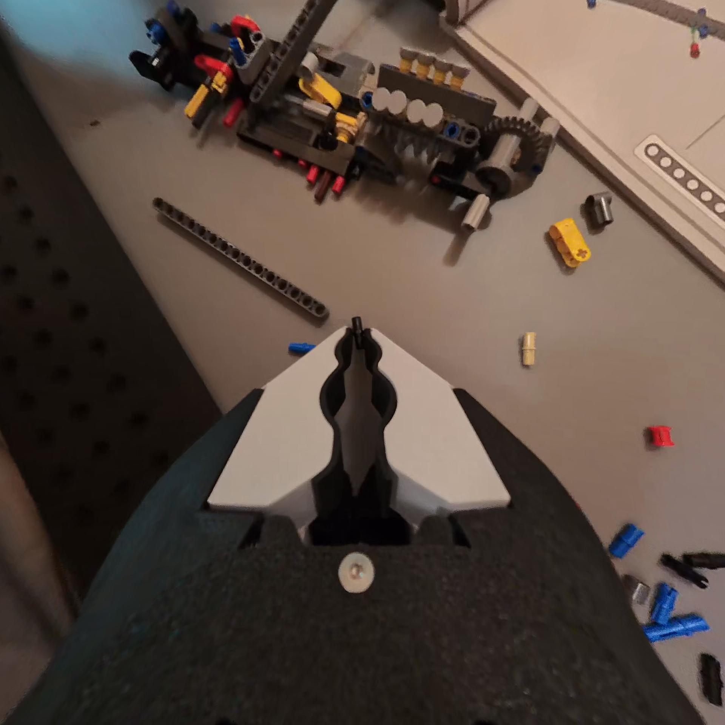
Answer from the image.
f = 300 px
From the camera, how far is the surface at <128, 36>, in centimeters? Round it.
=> 19 cm
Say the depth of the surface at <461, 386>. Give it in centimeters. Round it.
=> 15 cm
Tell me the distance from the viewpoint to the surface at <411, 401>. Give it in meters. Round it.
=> 0.09 m
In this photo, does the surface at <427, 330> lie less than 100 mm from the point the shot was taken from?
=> no
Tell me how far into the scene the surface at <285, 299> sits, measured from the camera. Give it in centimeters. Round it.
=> 17 cm
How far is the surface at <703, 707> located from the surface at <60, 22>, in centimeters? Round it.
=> 50 cm
